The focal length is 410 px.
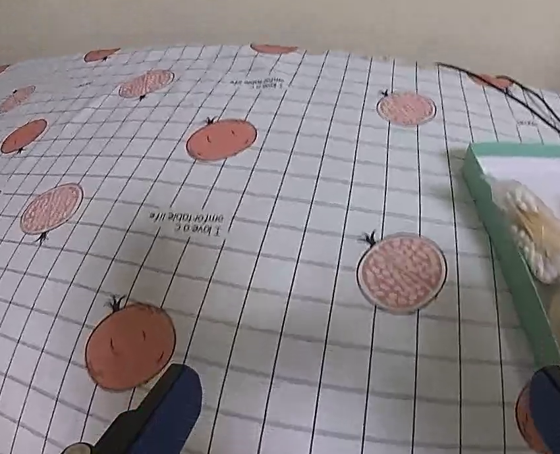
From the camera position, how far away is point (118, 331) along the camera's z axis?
0.26m

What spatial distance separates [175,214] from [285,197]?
0.302 ft

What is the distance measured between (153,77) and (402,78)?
314mm

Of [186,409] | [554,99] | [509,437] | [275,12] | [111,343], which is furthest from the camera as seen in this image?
[275,12]

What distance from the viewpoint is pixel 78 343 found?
25.6 cm

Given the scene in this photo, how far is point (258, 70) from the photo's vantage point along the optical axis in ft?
1.54

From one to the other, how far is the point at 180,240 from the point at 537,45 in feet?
1.68

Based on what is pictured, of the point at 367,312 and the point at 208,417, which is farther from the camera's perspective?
the point at 367,312

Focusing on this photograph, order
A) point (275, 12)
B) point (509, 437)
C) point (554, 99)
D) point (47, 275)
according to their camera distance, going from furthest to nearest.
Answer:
1. point (275, 12)
2. point (554, 99)
3. point (47, 275)
4. point (509, 437)

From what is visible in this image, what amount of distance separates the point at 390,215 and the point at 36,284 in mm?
298

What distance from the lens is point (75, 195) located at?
0.35 meters

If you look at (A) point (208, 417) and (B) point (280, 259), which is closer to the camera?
(A) point (208, 417)

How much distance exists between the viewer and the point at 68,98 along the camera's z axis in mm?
484

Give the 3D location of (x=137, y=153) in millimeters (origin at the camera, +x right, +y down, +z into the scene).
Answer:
(-145, -74, 385)

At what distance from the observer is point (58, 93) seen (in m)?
0.50

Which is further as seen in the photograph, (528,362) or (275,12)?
(275,12)

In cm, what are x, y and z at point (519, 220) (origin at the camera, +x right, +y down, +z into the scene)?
(16.3, -0.7, 24.3)

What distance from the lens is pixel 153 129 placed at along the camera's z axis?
1.340 feet

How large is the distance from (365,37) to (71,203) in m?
0.42

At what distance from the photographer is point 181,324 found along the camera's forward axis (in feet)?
0.86

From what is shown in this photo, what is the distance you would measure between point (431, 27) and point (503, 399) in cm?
46.7

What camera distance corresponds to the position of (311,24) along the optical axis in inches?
20.32

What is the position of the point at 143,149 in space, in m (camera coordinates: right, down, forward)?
(-0.140, -0.079, 0.390)
